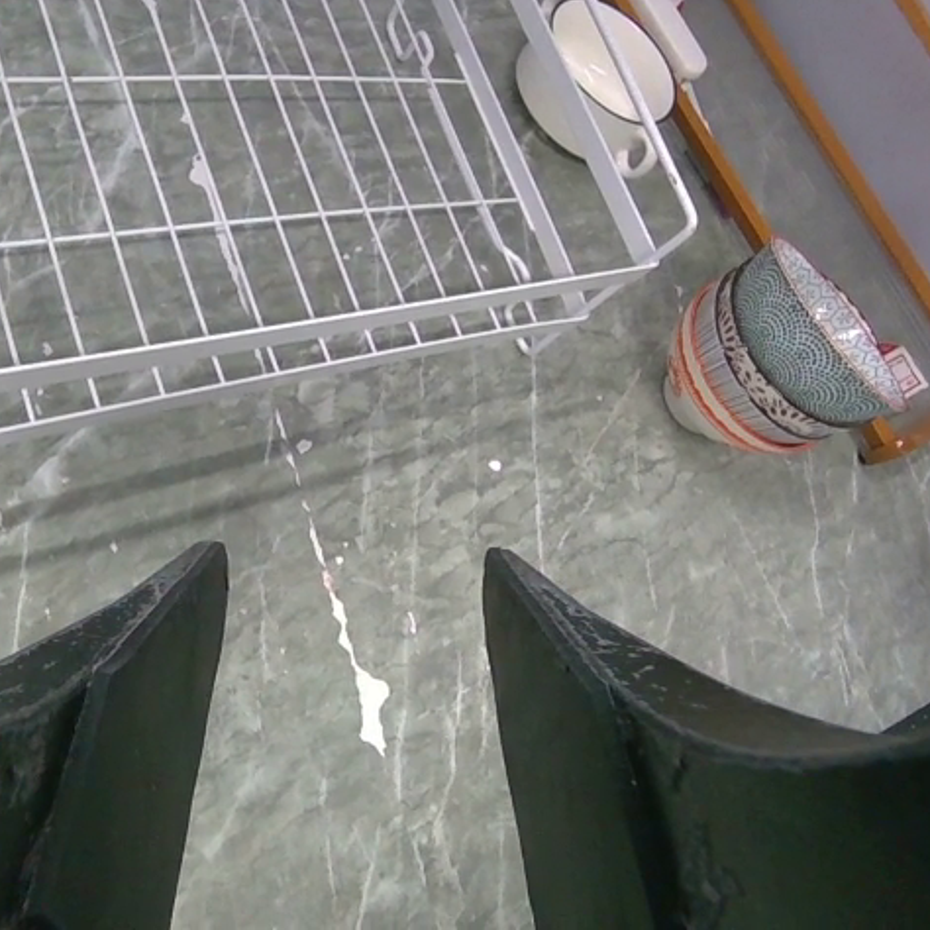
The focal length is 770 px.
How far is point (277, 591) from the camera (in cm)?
35.8
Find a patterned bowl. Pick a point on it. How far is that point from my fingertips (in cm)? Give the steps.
Where the fingertips would meet: at (367, 561), depth: about 14.9 cm
Patterned bowl: at (809, 340), depth: about 38.1 cm
Forward = object depth - fingertip depth = 38.1 - 14.9 = 23.2 cm
Right of the fingertips: about 22.3 cm
Down from the fingertips: about -8.1 cm
Total distance = sqrt(forward^2 + right^2 + down^2) = sqrt(23.2^2 + 22.3^2 + (-8.1)^2) = 33.2 cm
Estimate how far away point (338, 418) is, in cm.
40.1
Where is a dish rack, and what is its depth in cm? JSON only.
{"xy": [12, 228], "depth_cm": 36.6}
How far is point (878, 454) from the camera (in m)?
0.546
